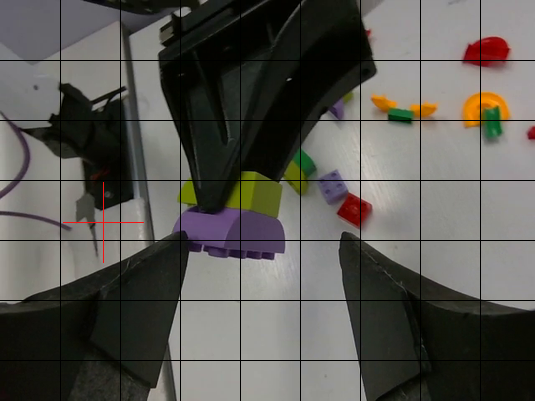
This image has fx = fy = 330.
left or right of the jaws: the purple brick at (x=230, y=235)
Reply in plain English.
Measured against the claw, the purple brick at (x=230, y=235) lies left.

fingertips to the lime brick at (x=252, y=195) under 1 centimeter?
No

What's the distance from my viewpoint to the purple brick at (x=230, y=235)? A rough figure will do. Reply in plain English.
Along the camera's viewing axis, the purple brick at (x=230, y=235) is 15 centimeters out.

